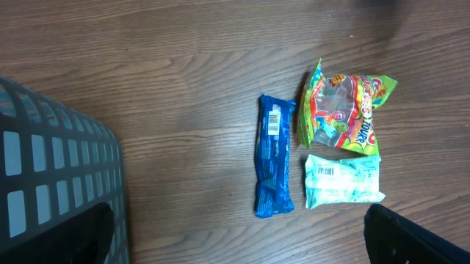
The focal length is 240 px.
the blue bar wrapper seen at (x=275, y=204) horizontal offset from tool tip = right: 58 mm
remaining end effector advance to the white barcode label seen at (x=273, y=114) = 267 mm
gripper lateral delta to the white barcode label seen at (x=273, y=114) = right: 57 mm
